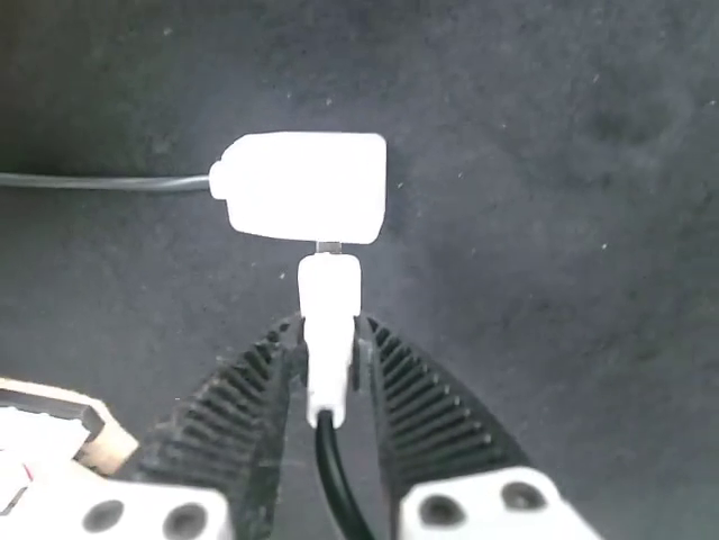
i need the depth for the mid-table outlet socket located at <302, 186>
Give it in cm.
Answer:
13.9 cm.
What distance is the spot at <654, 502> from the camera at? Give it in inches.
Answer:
9.6 in.
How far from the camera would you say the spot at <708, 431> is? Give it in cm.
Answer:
22.0 cm.
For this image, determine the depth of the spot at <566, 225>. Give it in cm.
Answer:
17.6 cm.
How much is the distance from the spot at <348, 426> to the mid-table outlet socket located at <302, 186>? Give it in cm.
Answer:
13.2 cm.
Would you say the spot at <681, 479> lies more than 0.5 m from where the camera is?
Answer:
Nope.
